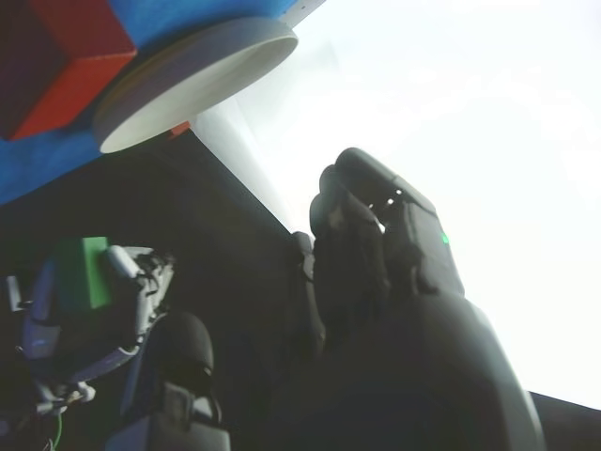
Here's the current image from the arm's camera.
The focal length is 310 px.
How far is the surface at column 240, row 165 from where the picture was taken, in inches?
22.4 inches.

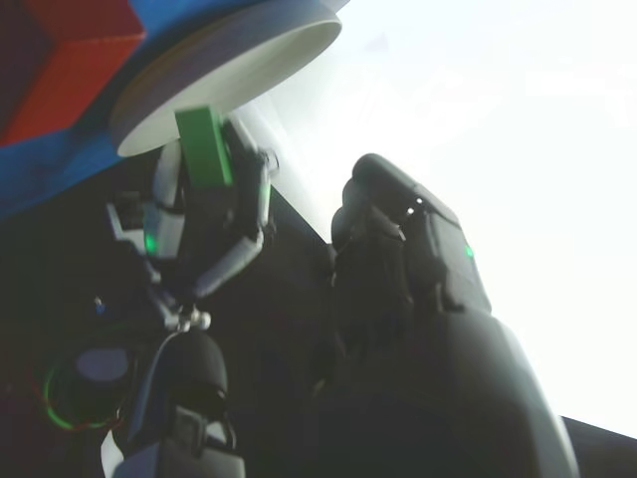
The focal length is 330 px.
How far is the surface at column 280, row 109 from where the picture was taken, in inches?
20.1 inches.

